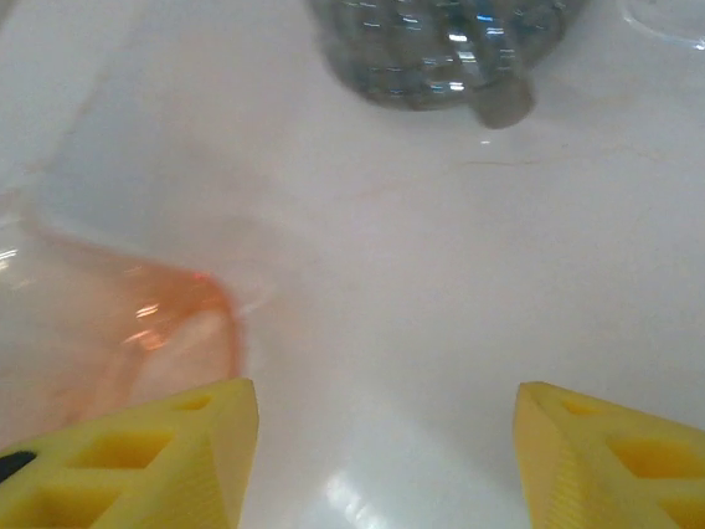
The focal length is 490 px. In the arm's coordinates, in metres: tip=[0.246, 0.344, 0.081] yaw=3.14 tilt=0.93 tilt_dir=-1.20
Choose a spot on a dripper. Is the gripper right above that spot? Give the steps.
Dripper: pixel (96, 319)
Spot straight below the gripper: (476, 411)
Gap right in the picture ≈ -0.191 m
Gap up in the picture ≈ 0.043 m
Picture right, in the arm's axes = (cos(yaw), sin(yaw)) = (cos(3.14), sin(3.14)) = (-1.000, 0.002)
Picture up, in the arm's axes = (-sin(yaw), cos(yaw)) = (-0.002, -1.000)
Move = gap right × picture right + gap up × picture up = -0.191 × (-1.000, 0.002) + 0.043 × (-0.002, -1.000) = (0.191, -0.043) m
Goal = tip + move = (0.246, 0.344) + (0.191, -0.043) = (0.437, 0.301) m
Length of the move = √(0.191² + (-0.043)²) = 0.196 m
Lined up (within 0.02 m)? 0.196 ≥ 0.02, so no
